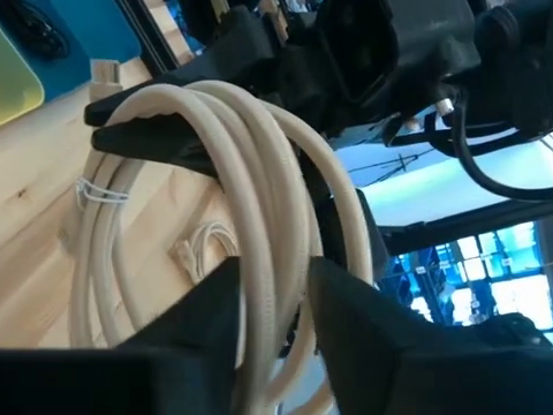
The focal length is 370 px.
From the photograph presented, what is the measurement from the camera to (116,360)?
34 millimetres

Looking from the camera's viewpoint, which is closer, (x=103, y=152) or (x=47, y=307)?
(x=103, y=152)

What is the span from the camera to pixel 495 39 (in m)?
0.172

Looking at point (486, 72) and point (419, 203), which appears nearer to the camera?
point (486, 72)

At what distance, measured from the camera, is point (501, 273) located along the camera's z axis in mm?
4332

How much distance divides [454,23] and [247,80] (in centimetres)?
8.3

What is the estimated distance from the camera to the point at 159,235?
47.9cm

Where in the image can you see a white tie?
(105, 195)

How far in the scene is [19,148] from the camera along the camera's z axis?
0.331 meters

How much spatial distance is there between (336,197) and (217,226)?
0.490 meters

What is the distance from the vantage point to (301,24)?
6.66 inches

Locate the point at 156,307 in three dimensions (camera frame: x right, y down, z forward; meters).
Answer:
(-0.144, 0.119, 0.432)

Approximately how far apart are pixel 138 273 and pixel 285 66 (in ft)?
1.100

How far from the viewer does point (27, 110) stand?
282 mm

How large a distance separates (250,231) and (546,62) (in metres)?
0.150

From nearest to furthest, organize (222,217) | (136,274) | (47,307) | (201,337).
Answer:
(201,337)
(47,307)
(136,274)
(222,217)

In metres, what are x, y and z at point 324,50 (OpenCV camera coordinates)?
(0.021, -0.071, 0.171)

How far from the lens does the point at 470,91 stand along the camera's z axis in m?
0.189
